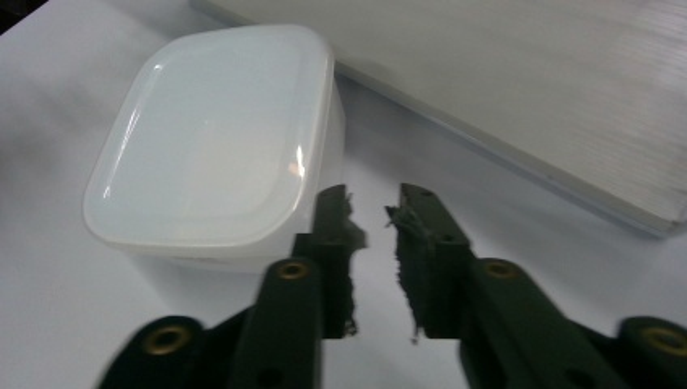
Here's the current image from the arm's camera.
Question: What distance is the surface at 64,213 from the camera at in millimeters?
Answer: 248

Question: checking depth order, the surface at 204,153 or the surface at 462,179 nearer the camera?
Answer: surface at 204,153

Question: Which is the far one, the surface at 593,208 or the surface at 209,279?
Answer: surface at 209,279

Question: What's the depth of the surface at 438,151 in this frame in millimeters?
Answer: 205

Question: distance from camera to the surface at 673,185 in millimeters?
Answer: 156

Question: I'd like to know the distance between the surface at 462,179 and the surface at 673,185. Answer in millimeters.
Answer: 90

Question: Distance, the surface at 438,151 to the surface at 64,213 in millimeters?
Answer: 260

